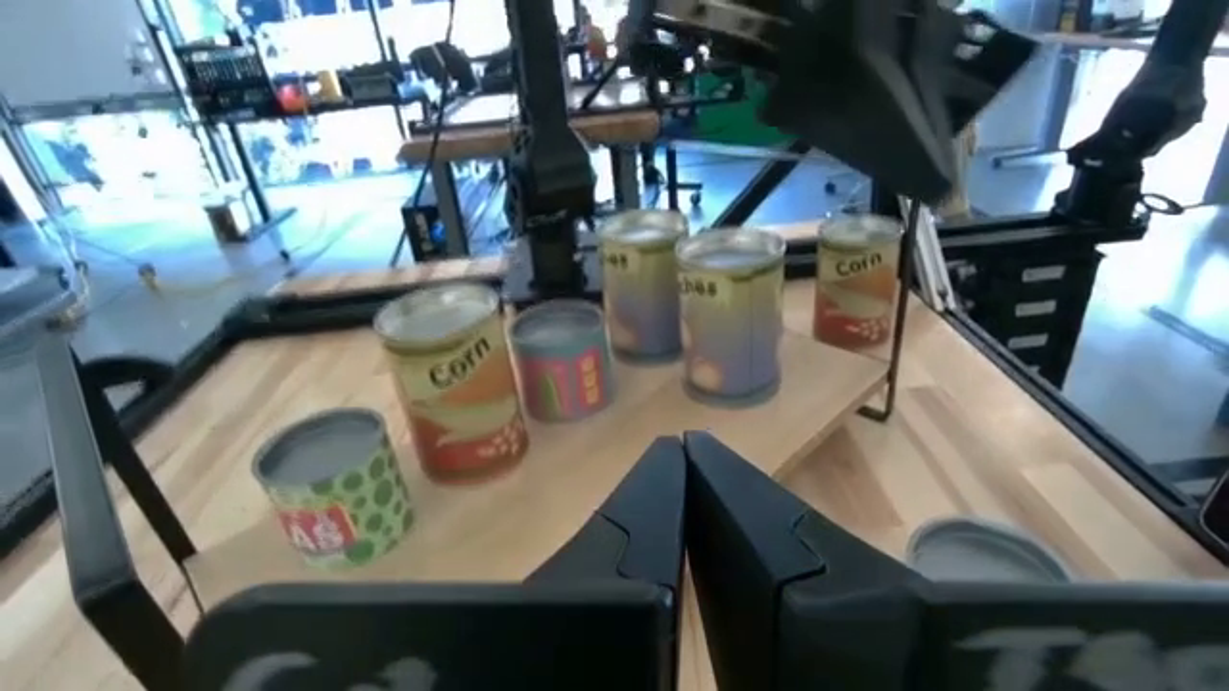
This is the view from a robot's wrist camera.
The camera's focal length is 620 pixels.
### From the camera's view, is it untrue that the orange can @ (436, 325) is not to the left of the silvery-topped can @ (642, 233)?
yes

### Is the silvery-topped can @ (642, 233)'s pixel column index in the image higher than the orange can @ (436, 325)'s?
yes

